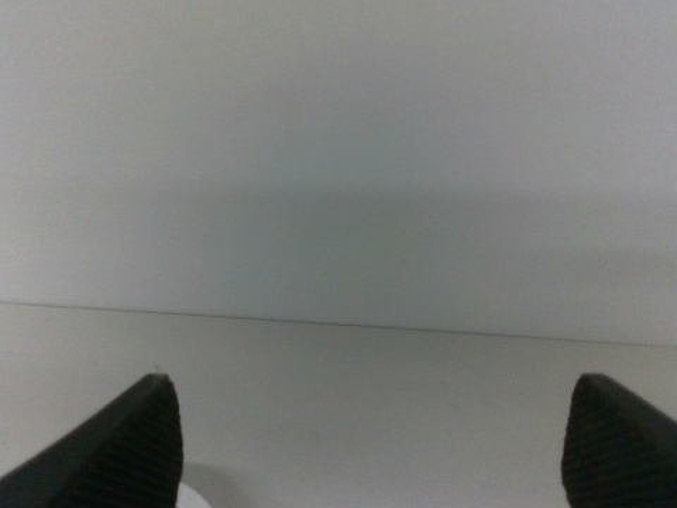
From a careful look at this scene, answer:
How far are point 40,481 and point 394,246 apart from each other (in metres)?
0.53

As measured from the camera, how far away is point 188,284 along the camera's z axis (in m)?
0.67

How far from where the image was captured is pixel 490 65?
0.49m

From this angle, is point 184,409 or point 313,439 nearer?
point 313,439

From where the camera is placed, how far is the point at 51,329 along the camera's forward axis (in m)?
0.72

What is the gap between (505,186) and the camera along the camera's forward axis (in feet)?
1.79

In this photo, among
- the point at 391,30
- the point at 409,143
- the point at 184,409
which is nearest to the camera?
the point at 391,30

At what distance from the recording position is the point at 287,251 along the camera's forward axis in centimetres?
62.1

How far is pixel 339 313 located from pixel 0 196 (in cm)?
36.1

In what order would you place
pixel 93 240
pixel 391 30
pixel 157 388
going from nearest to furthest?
pixel 157 388
pixel 391 30
pixel 93 240

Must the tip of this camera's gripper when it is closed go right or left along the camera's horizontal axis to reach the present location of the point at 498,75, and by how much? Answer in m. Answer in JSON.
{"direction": "right", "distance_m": 0.118}

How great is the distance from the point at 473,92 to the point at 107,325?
0.47 m

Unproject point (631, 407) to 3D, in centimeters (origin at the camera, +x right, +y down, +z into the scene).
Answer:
(4.6, 2.4, 10.2)

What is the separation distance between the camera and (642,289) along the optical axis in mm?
580

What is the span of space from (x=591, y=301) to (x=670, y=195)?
121 mm

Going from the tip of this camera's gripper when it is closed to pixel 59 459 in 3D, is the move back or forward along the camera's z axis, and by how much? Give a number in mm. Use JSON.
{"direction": "back", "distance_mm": 33}

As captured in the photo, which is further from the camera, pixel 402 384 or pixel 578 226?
pixel 402 384

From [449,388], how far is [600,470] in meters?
0.51

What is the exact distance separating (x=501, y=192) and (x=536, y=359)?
180 millimetres

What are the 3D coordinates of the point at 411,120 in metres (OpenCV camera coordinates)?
(0.060, -0.109, 0.525)

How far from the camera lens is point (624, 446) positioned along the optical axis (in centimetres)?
9.8

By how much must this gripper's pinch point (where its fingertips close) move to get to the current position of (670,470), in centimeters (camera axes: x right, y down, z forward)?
(3.9, -0.4, -3.3)

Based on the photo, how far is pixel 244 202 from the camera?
59.2 cm

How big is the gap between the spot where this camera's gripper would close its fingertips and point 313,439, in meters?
0.47

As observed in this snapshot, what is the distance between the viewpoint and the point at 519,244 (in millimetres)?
572

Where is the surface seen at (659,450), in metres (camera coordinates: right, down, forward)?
(0.044, 0.027, 0.089)

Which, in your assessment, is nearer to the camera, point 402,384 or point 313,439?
point 313,439
